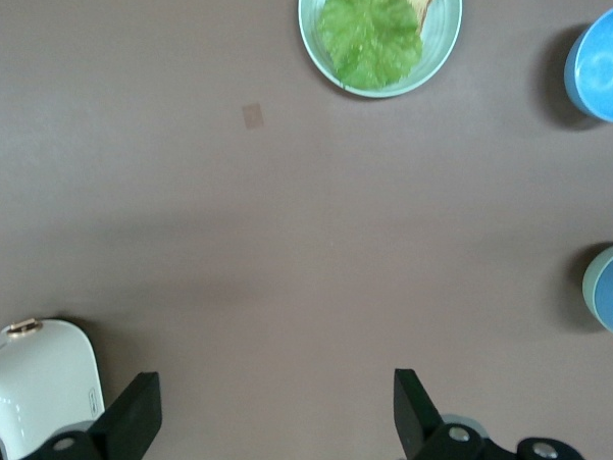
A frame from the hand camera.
What's the distance to the surface at (398, 60) from the camera position?
[A] 47.6 centimeters
[B] 12.1 centimeters
[C] 24.0 centimeters
[D] 6.1 centimeters
A
Depth of the surface at (454, 343) from the viewer?
[A] 118.5 centimeters
[B] 58.8 centimeters
B
Tell me the distance from the camera to the surface at (88, 83).
[A] 304.5 centimeters
[B] 166.9 centimeters
[C] 91.5 centimeters
[D] 50.2 centimeters
D
Could you work out the distance between the surface at (24, 170) and the surface at (398, 60)?
[A] 50.5 centimeters
[B] 10.8 centimeters
[C] 23.4 centimeters
A
